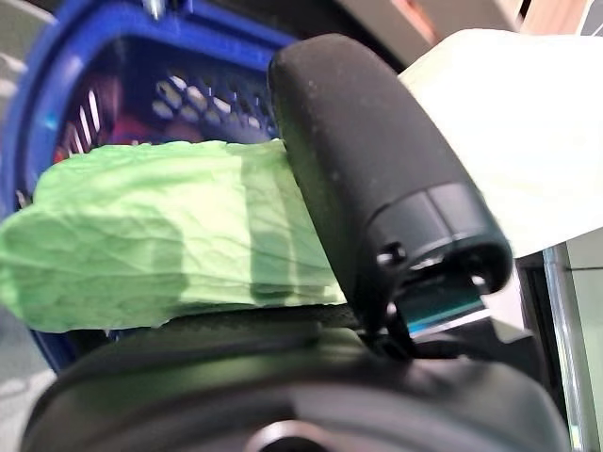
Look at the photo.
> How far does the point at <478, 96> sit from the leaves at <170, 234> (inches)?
4.1 inches
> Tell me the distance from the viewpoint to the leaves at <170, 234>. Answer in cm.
8.3 centimetres
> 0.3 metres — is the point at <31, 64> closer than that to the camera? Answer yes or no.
Yes
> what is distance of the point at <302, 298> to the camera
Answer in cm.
9.1 centimetres
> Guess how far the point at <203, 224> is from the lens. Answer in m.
0.085 metres
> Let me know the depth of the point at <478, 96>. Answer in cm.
9.0 centimetres
